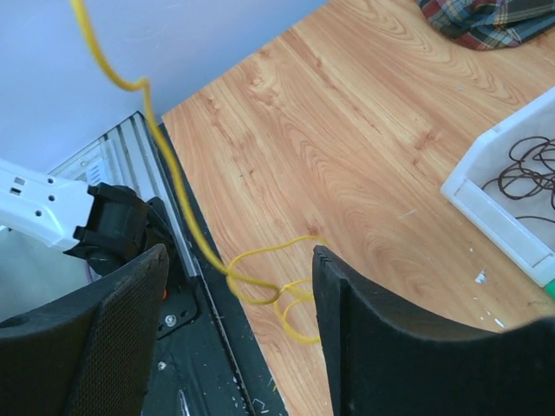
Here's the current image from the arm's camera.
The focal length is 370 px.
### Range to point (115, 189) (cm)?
approx. 38.2 centimeters

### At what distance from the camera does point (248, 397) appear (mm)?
approx. 394 millimeters

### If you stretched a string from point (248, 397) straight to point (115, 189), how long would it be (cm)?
approx. 26.1 centimeters

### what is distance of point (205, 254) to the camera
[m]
approx. 0.484 meters

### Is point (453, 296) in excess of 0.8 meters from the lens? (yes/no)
no

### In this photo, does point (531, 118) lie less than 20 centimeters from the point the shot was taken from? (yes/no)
no

